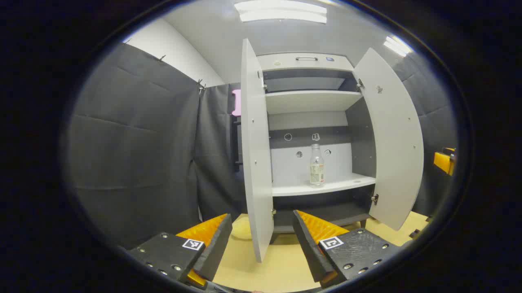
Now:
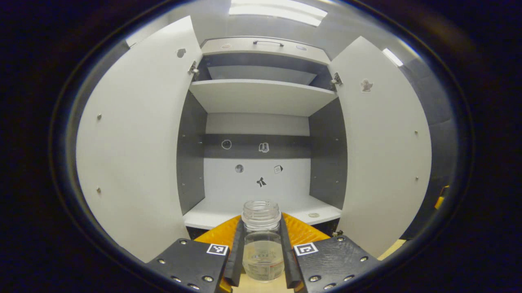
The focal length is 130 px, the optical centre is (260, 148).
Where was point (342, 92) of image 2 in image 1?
[365, 93]
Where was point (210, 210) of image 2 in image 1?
[283, 185]
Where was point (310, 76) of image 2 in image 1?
[340, 80]
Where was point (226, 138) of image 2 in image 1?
[287, 132]
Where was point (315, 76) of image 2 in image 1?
[344, 79]
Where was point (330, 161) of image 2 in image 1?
[365, 144]
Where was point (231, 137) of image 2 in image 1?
[291, 131]
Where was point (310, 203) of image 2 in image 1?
[353, 176]
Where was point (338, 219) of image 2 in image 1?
[374, 184]
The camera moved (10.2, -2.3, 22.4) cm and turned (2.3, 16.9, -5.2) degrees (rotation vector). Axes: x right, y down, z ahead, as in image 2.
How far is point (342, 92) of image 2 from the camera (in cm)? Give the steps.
Match in image 1: (365, 93)
Lens distortion: too large to triangulate
Depth by eye: about 35.3 cm
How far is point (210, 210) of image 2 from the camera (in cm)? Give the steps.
Match in image 1: (283, 185)
Lens distortion: too large to triangulate
Depth by eye: about 40.5 cm
